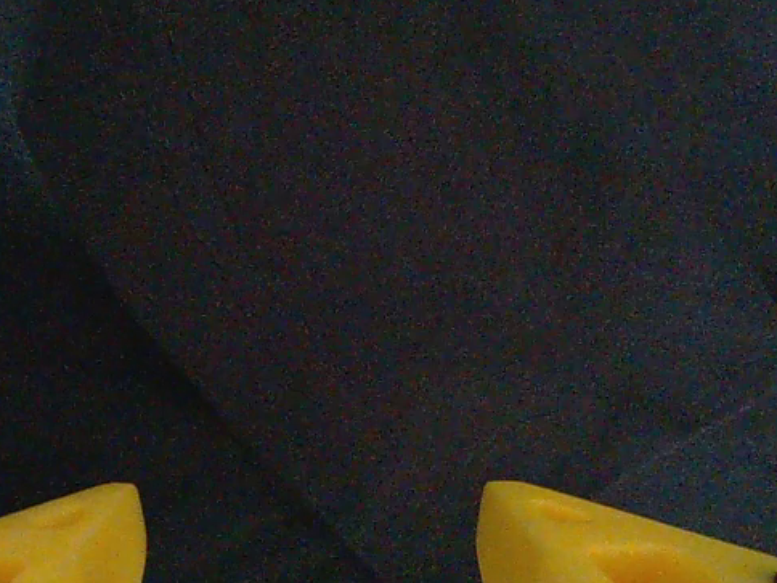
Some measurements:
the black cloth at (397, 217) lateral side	right
